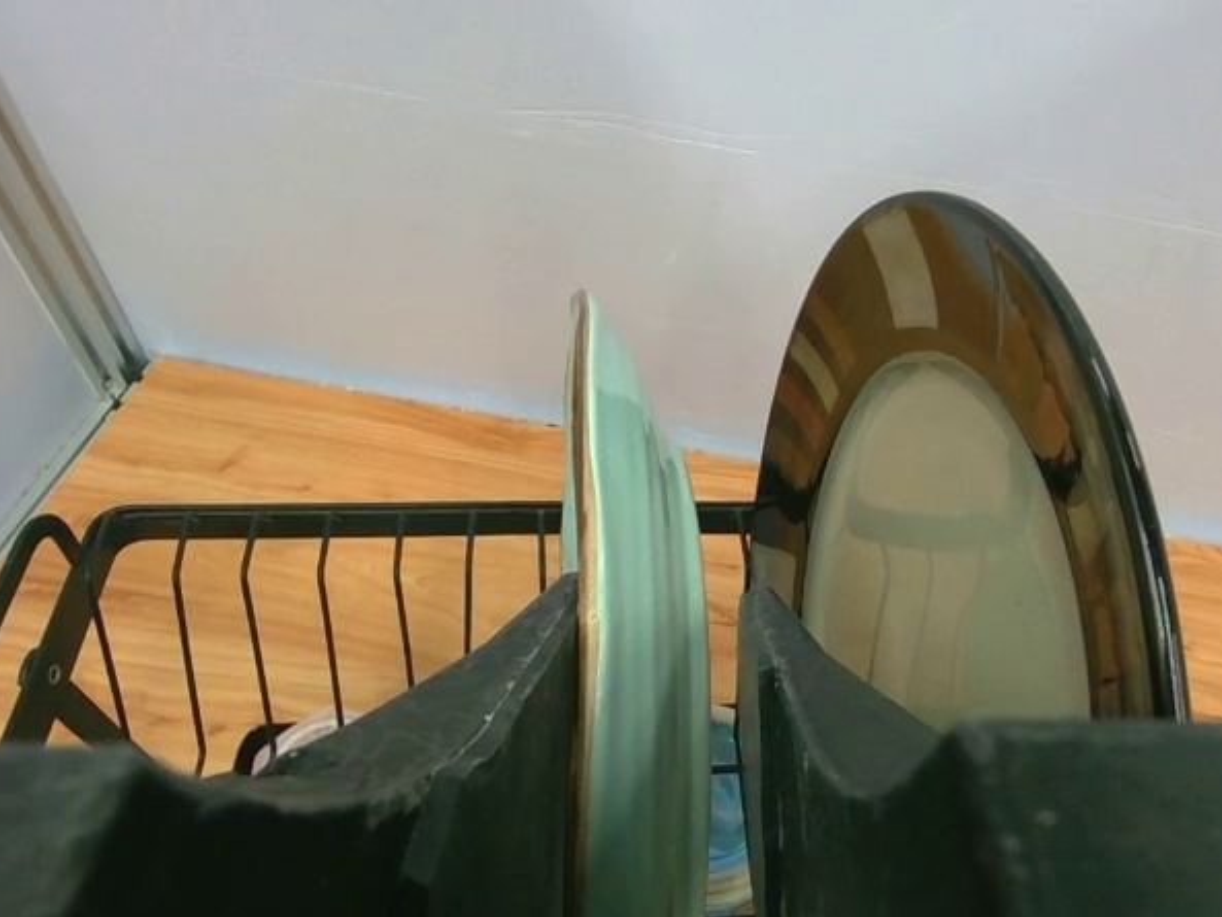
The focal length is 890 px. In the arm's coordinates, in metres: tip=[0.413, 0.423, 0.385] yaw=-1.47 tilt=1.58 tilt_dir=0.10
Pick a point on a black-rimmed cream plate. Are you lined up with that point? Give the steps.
Black-rimmed cream plate: pixel (959, 536)
Going straight down, the gripper lands at: (664, 596)
Error right in the image: about 0.061 m
Error up in the image: about 0.030 m
Image right, in the arm's axes = (cos(yaw), sin(yaw)) = (cos(-1.47), sin(-1.47)) = (0.101, -0.995)
Image up, in the arm's axes = (-sin(yaw), cos(yaw)) = (0.995, 0.101)
Move = error right * image right + error up * image up = 0.061 * (0.101, -0.995) + 0.030 * (0.995, 0.101) = (0.036, -0.058) m
New position = tip + move = (0.413, 0.423) + (0.036, -0.058) = (0.449, 0.365) m
Length of the move = sqrt(0.036^2 + (-0.058)^2) = 0.068 m
Lined up (within 0.02 m)? 0.068 >= 0.02, so no
